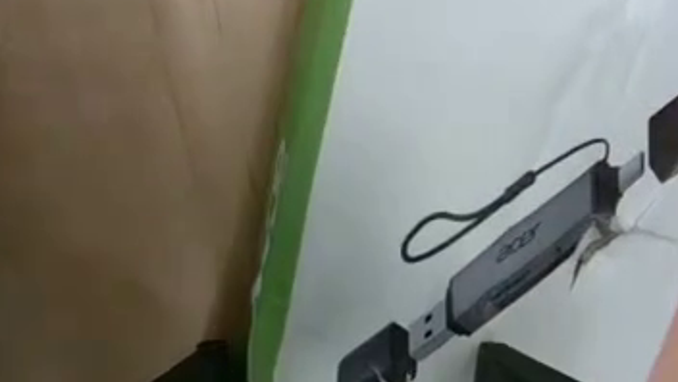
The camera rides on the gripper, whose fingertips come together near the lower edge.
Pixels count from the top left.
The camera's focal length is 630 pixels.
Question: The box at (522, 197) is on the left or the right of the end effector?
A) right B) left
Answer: A)

